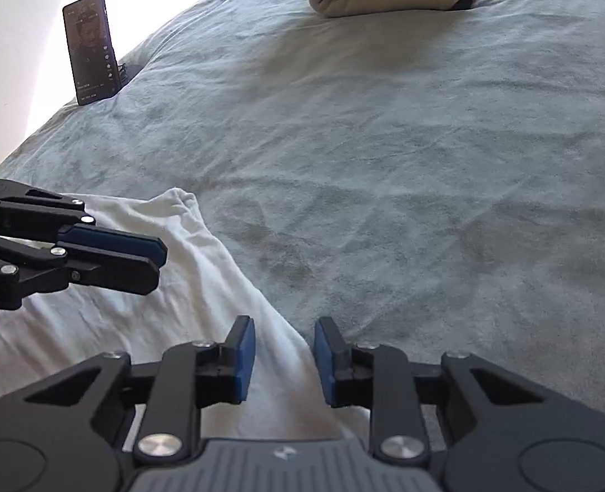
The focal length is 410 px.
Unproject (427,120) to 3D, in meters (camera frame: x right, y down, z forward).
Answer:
(0.081, -0.079, 0.247)

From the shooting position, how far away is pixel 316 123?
0.937 feet

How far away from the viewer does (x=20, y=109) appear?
98.0cm

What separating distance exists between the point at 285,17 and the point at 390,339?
46.0 cm

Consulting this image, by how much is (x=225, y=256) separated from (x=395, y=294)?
3.59 inches

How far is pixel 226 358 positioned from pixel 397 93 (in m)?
0.24

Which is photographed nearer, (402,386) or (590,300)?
(402,386)

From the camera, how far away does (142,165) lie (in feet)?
1.11

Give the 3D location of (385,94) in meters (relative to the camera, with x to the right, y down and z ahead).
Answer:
(0.061, -0.110, 0.283)

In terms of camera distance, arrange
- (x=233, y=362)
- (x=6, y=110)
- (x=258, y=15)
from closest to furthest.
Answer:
(x=233, y=362) → (x=258, y=15) → (x=6, y=110)

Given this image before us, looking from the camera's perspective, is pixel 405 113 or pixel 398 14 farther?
pixel 398 14

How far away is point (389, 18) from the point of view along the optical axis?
1.233 feet

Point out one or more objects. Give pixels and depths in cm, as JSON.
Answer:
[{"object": "white garment", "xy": [144, 319], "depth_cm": 20.9}]

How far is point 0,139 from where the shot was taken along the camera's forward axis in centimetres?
94.5

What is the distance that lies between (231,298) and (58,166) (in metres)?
0.34

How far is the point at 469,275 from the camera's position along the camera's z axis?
168 millimetres

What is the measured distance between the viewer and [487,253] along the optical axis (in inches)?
6.75

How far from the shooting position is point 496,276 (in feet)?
0.53
